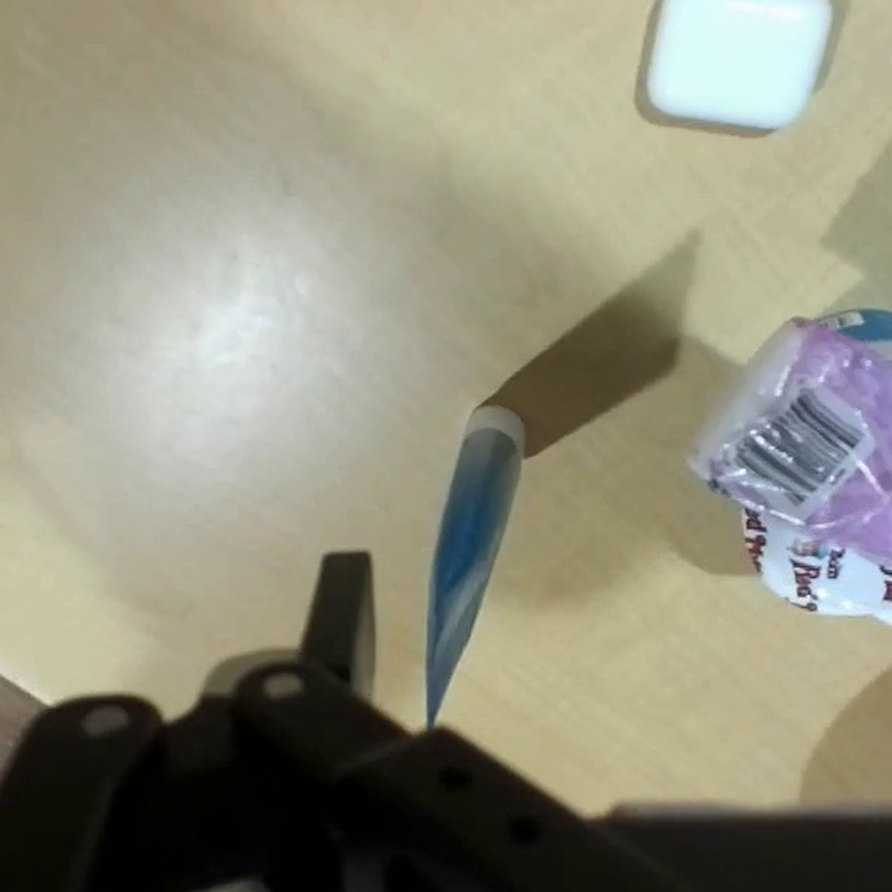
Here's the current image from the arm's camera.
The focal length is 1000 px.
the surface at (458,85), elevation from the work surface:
0.0 inches
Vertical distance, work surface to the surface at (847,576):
3.3 inches
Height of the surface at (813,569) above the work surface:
3.3 inches
